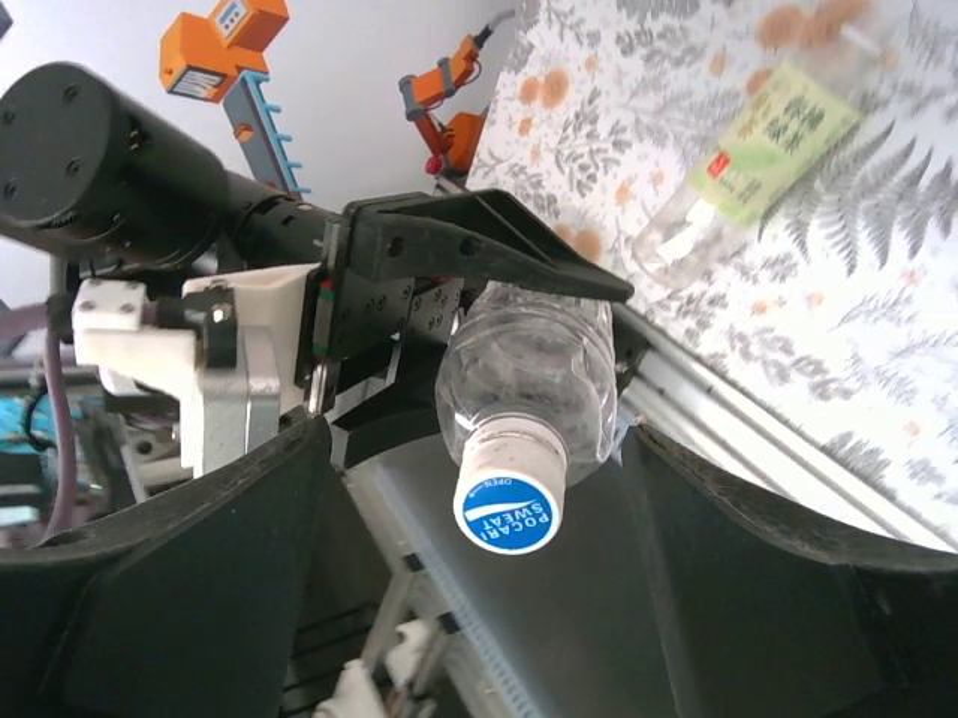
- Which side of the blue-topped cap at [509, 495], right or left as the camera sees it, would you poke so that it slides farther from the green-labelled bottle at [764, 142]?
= right
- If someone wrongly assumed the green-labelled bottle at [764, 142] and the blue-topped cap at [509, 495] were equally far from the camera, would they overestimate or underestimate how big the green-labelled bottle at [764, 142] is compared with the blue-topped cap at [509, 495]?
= underestimate
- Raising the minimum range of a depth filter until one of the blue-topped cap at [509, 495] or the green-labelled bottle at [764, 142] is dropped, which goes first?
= the blue-topped cap
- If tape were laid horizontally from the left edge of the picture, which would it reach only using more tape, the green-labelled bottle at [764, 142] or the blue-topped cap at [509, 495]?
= the green-labelled bottle
